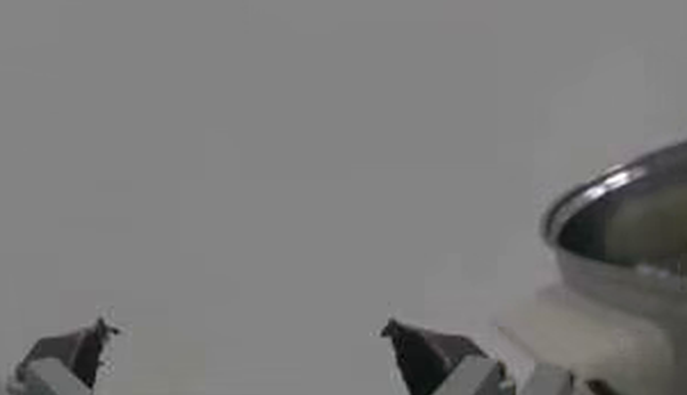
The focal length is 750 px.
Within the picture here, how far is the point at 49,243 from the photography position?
0.618m

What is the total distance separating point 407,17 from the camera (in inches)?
25.47

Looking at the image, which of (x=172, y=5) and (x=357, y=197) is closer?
(x=172, y=5)

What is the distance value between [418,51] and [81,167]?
0.304m

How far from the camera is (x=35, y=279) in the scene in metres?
0.622

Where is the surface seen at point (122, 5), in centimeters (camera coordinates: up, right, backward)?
(15.8, -18.3, -59.3)

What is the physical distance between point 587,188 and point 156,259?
35.3cm

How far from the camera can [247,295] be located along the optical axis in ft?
2.180

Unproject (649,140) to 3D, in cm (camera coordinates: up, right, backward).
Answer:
(5.2, 26.3, -71.6)

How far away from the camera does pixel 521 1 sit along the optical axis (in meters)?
0.666

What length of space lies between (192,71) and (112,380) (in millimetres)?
283

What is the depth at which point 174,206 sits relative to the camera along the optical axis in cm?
63.5

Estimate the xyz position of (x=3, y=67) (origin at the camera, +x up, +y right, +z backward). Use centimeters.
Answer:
(10.8, -28.2, -58.1)

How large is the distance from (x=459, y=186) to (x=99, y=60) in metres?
0.330

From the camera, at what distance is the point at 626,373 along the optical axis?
345mm

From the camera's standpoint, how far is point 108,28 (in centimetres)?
59.4

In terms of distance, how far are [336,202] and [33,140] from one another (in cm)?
26.6

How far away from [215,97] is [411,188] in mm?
189

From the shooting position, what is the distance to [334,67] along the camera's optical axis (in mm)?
641
